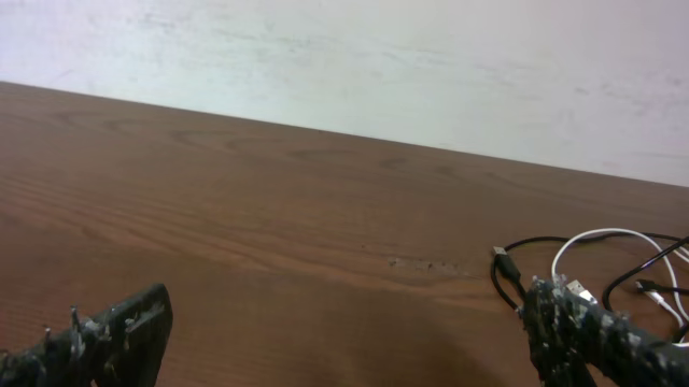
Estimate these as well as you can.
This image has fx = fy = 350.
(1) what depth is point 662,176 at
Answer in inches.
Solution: 22.9 in
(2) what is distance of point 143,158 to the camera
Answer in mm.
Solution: 473 mm
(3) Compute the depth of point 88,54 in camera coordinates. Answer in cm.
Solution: 60.6 cm
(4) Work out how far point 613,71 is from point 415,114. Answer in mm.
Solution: 293 mm
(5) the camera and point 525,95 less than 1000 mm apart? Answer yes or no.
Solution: yes
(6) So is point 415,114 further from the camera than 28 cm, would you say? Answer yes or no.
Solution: yes
